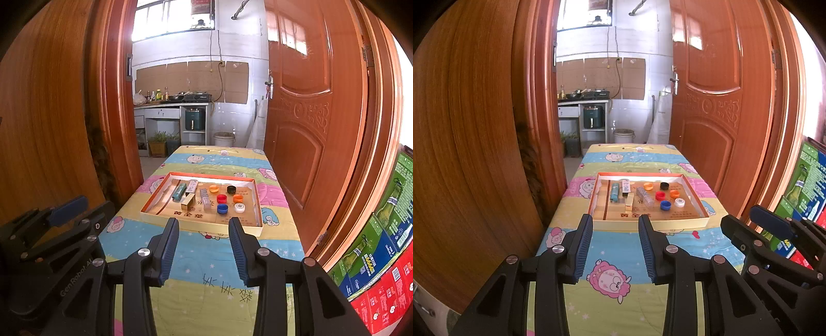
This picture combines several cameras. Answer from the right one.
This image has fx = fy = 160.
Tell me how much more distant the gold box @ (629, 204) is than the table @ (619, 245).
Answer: approximately 8.7 centimetres
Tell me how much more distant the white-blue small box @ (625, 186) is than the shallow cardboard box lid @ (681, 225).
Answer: approximately 15.7 centimetres
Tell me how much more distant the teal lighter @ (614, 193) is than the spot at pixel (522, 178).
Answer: approximately 18.3 centimetres
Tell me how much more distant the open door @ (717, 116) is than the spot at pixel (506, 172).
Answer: approximately 48.1 centimetres
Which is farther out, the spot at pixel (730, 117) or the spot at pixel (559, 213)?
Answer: the spot at pixel (730, 117)
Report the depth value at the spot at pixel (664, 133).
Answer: approximately 171.7 centimetres
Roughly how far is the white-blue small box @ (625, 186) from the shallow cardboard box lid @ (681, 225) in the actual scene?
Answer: approximately 21.9 centimetres
